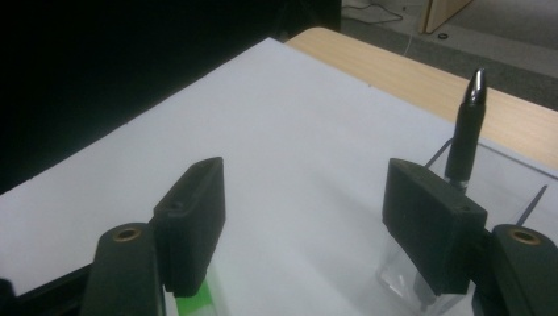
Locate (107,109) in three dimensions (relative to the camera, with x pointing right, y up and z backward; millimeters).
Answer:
(-543, 152, -901)

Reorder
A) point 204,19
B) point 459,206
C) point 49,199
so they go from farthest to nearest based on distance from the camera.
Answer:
1. point 204,19
2. point 49,199
3. point 459,206

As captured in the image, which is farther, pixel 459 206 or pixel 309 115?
pixel 309 115

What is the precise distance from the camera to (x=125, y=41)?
86.1 cm

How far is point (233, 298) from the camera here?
0.218 m

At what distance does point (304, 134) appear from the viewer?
0.312 metres

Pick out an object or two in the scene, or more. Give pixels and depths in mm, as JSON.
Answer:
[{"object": "dark pen", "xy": [465, 134], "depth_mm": 137}]

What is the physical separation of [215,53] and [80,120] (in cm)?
54.2

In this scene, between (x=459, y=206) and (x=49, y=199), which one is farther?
(x=49, y=199)

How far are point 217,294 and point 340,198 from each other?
129mm

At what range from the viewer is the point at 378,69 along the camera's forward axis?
0.394 meters

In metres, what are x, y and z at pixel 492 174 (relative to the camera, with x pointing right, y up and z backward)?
(0.111, -0.009, -0.147)

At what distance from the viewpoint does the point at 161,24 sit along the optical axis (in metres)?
0.926

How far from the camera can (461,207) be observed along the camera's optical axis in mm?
68

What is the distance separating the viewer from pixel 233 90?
384 millimetres

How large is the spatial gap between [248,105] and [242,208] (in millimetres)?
145

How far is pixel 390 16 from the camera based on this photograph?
168.2cm

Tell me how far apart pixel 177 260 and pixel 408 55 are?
5.290ft
